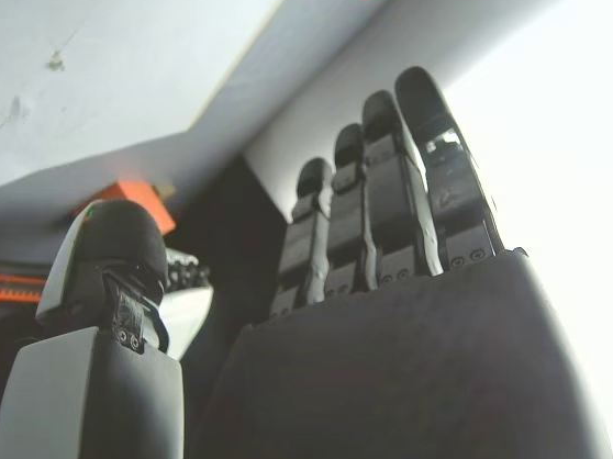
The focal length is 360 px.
Checking: how far is the point at <327, 143> from my camera right now? I need it in millimetres.

452 millimeters

the camera and the point at <365, 56> more than 200 millimeters apart? True or false?

True

Estimate how far from the lens the point at <592, 273> is. I need it in millimetres.

374 millimeters

distance from the point at <327, 143> to the point at <365, 56>? I need it in millimetres.

109 millimeters

How far is the point at <557, 155> from the point at <513, 56>? I need it in millimetres.

103 millimeters

